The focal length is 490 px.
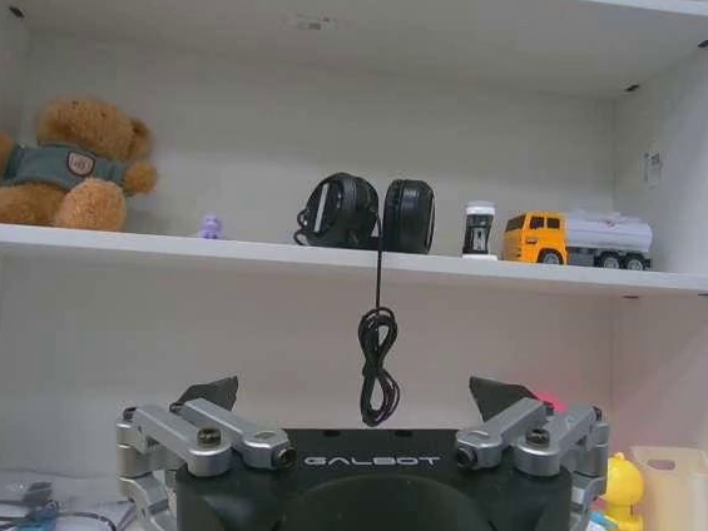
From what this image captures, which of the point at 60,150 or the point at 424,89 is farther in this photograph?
the point at 424,89

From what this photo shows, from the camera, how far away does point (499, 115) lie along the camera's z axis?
0.839m

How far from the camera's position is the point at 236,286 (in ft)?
2.417

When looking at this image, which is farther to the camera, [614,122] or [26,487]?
[614,122]

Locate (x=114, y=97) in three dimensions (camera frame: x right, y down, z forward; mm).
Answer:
(-366, -258, 735)

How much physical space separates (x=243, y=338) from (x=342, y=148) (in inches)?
13.31

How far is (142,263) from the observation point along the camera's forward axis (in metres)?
0.638

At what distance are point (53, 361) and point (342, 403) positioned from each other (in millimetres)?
431

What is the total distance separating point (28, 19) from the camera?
2.262 feet

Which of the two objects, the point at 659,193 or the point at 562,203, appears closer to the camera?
the point at 659,193

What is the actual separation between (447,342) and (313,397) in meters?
0.228

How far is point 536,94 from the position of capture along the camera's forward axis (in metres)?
0.854

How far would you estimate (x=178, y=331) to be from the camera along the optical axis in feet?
2.358

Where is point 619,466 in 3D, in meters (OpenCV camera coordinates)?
(0.316, 0.240, 0.591)

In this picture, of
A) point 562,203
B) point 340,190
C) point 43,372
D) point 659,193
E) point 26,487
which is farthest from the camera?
point 562,203

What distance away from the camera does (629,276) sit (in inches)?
23.04

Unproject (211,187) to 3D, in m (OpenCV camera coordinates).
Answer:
(-0.221, -0.121, 0.750)

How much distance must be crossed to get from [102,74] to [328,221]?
462 mm

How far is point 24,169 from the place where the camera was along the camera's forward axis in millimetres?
592

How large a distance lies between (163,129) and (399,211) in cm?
41.2

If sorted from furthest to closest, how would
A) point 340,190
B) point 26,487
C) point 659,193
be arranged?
point 659,193
point 26,487
point 340,190

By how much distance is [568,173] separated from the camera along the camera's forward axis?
2.790ft

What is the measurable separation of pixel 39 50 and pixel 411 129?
586 millimetres
